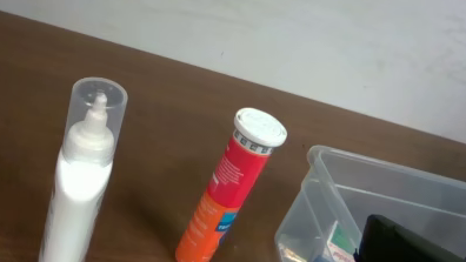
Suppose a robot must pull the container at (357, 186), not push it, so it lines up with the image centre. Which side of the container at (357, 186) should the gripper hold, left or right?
left

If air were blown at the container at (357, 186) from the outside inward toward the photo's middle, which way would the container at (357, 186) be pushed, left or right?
left

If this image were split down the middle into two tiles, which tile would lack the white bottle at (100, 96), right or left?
right

